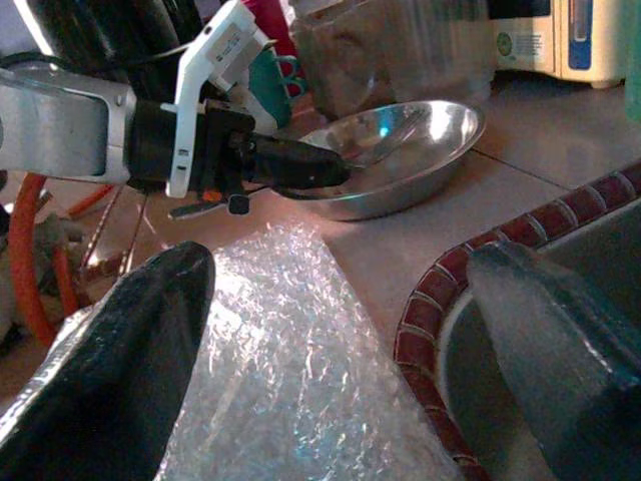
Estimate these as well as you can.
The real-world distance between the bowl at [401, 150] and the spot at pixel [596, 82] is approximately 14.7 cm.
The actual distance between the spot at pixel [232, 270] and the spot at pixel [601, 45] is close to 28.9 cm.
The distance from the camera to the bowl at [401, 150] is 34.2 cm.
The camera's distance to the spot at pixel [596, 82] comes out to 29.0 cm.
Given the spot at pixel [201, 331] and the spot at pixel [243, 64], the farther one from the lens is the spot at pixel [243, 64].
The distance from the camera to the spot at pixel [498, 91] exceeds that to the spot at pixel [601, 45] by 11.5 cm.
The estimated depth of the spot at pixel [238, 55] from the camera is 23.4 cm.
